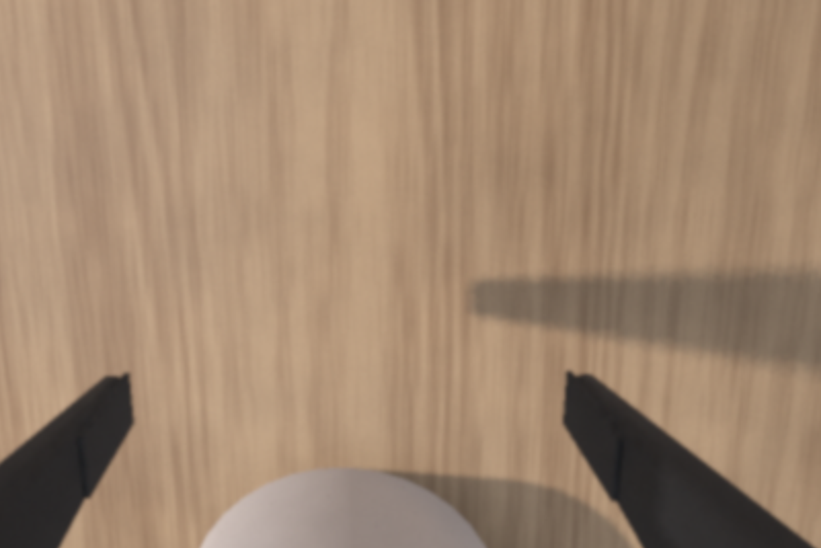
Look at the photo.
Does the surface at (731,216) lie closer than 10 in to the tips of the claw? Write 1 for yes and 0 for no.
1

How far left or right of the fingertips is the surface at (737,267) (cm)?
Should be 12.0 cm to the right.

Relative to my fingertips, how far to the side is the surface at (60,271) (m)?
Looks like 0.090 m to the left.

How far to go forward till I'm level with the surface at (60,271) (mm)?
82 mm from the fingertips.

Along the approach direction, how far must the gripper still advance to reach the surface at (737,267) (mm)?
83 mm along the approach axis.

